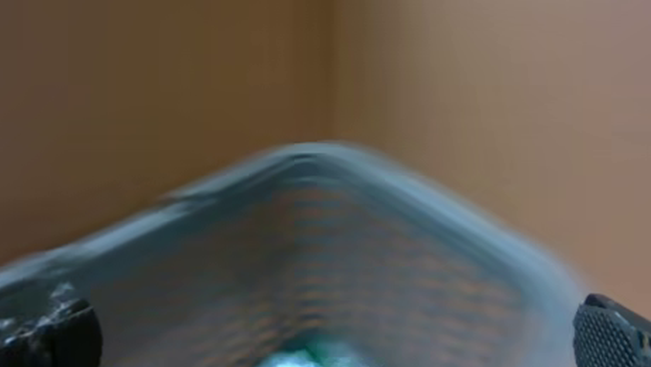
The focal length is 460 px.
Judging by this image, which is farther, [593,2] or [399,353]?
[399,353]

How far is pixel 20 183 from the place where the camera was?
41.0 cm

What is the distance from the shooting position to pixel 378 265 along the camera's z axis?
445 millimetres

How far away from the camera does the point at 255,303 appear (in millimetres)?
483

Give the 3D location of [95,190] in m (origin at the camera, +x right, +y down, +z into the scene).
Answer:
(-0.224, 0.006, 0.455)

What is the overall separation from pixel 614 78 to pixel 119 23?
44.3 cm

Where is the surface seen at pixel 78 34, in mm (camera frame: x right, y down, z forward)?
(-211, -128, 392)

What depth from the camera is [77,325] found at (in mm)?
88

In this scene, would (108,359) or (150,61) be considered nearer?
(108,359)

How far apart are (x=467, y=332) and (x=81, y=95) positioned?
0.397m

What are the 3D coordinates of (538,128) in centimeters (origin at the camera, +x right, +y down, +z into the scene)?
(21.4, -5.5, 45.0)

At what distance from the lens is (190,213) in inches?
14.90

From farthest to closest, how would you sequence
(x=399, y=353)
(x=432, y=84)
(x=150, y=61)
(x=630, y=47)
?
(x=432, y=84) > (x=399, y=353) > (x=150, y=61) > (x=630, y=47)

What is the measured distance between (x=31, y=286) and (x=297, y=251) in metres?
0.233

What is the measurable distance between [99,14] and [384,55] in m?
0.301

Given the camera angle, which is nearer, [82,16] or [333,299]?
[82,16]

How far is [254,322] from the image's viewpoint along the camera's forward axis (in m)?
0.494

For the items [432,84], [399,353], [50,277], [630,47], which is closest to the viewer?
[50,277]

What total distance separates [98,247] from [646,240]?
0.484m

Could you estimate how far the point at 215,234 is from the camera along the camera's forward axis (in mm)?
406

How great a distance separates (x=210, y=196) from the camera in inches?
15.19

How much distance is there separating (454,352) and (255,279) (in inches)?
7.91

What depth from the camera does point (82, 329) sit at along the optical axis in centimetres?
9.1
